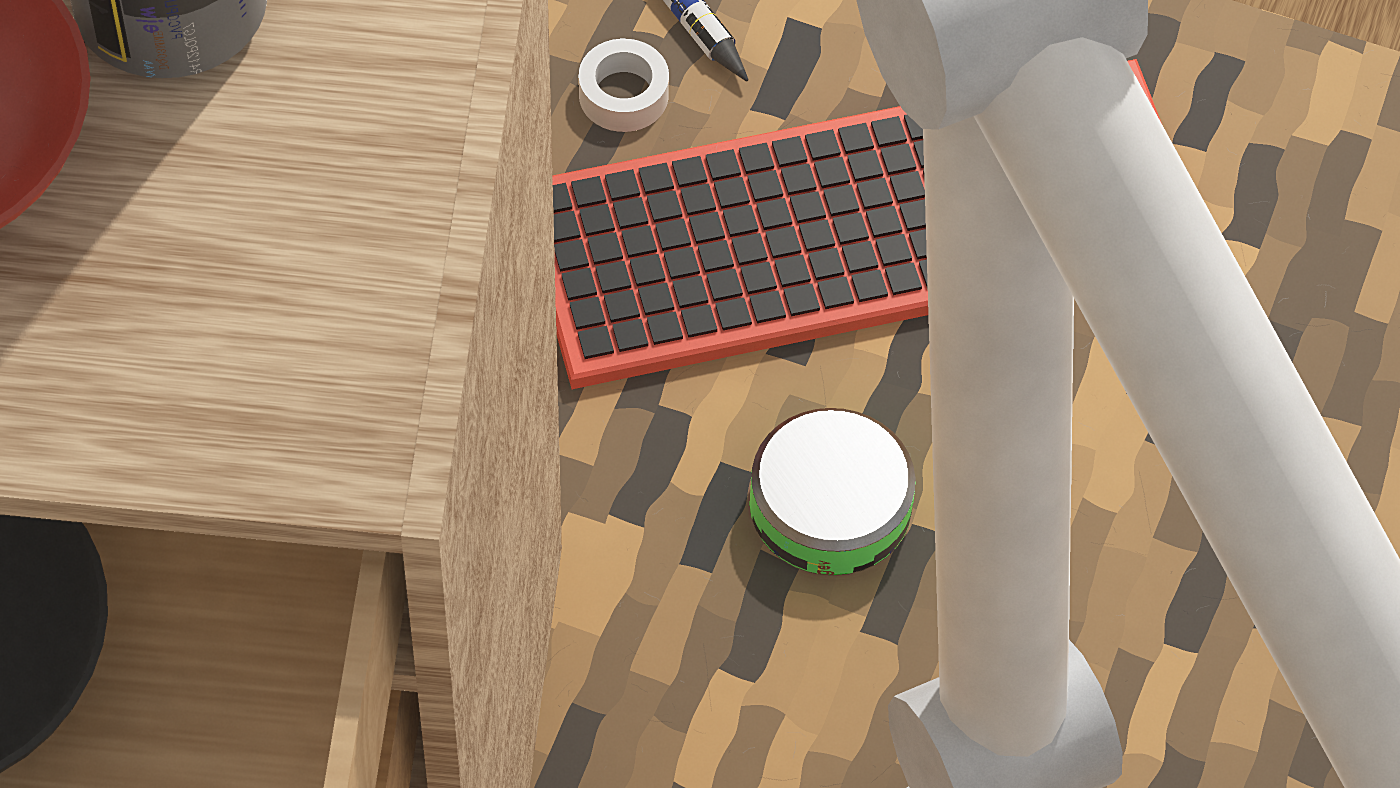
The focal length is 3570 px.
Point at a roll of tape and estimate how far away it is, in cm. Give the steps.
Position in the image: (622, 108)
Edges: (624, 39), (624, 131)
Span in pixels = 131 - 39 = 92 px
True span ≈ 5.4 cm
Depth = focal length · true span / span in pixels = 3570 · 5.4 / 92 = 209.5 cm
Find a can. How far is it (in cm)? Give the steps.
Position in the image: (832, 491)
Edges: (832, 408), (832, 575)
Span in pixels = 575 - 408 = 167 px
True span ≈ 8.9 cm
Depth = focal length · true span / span in pixels = 3570 · 8.9 / 167 = 190.3 cm
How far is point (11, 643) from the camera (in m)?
1.31
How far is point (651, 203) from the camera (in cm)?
194.8
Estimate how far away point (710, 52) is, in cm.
200.8
